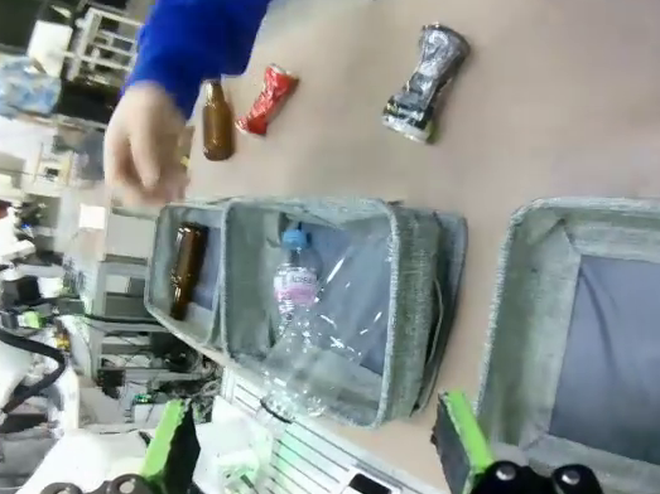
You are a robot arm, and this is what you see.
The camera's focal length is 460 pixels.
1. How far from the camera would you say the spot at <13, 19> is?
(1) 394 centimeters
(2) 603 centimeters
(1) 394 centimeters
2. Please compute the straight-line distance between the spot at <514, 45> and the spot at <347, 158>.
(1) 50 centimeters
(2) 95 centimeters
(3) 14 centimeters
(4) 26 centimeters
(4) 26 centimeters
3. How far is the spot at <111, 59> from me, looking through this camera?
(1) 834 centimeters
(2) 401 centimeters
(2) 401 centimeters
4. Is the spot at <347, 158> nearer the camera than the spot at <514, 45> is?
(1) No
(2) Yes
(1) No
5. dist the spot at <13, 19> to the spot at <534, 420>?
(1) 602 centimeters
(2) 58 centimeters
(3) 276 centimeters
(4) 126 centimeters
(1) 602 centimeters
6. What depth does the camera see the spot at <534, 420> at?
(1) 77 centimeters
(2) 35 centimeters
(2) 35 centimeters
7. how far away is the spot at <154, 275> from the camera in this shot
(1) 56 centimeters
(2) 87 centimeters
(2) 87 centimeters
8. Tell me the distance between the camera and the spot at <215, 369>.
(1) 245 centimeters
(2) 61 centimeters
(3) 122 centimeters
(1) 245 centimeters
